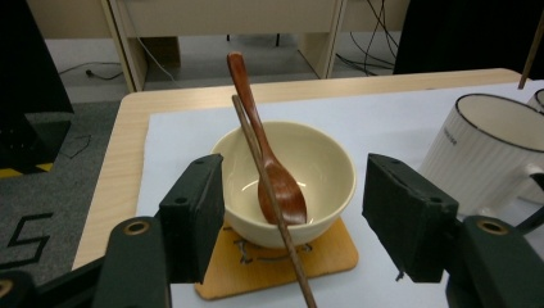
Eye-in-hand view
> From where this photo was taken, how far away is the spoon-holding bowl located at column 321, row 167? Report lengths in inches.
That's 10.5 in.
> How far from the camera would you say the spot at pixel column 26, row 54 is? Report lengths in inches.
Estimated at 40.4 in.
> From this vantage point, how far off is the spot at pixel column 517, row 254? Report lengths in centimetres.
Close to 5.6 cm.
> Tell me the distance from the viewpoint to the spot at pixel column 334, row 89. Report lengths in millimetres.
The camera is 504 mm from the spot at pixel column 334, row 89.
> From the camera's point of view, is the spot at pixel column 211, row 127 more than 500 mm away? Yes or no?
No.
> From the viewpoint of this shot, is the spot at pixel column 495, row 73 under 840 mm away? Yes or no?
Yes.
